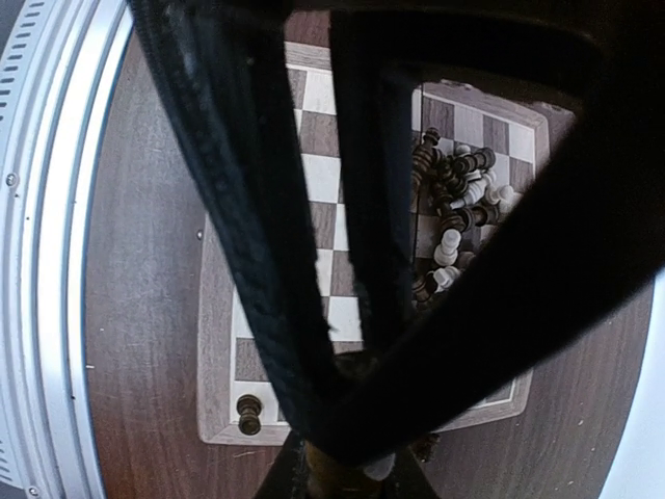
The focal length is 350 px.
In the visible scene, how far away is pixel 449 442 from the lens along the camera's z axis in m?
0.290

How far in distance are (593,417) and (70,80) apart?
2.250ft

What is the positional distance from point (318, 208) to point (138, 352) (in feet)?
0.546

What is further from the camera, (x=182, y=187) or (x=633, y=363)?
(x=633, y=363)

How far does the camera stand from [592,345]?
34.4cm

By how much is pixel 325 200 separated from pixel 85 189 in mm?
176

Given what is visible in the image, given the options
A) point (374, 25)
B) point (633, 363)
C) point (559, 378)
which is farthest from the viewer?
point (633, 363)

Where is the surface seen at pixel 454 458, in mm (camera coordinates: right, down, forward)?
(115, 209, 292)

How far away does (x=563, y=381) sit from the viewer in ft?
1.085

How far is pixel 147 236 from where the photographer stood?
222 mm

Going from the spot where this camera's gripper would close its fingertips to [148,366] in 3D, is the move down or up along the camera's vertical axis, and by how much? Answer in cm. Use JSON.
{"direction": "down", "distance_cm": 3.3}

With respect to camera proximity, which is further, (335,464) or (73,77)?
(73,77)

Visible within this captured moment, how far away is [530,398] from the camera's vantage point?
31.6 centimetres

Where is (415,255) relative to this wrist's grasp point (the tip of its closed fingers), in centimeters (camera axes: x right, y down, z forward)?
(5.3, -4.9, 15.3)

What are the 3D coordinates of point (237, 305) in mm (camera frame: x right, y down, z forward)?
(-64, 37, 215)

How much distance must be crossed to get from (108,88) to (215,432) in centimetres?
26.3

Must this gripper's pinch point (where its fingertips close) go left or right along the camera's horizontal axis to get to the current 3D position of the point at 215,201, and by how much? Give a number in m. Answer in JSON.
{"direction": "left", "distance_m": 0.017}

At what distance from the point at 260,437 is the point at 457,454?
20.1 centimetres

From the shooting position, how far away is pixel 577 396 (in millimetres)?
341

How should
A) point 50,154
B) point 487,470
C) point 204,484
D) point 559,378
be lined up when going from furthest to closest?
point 559,378 → point 487,470 → point 204,484 → point 50,154

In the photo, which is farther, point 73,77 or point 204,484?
point 204,484

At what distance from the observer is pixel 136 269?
8.66 inches

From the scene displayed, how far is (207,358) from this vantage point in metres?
0.211

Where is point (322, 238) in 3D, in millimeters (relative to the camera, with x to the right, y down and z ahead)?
(-10, -5, 230)

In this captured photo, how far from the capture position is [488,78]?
0.161ft

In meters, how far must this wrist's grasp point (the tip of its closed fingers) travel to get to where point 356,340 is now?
0.145

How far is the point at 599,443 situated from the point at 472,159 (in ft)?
1.575
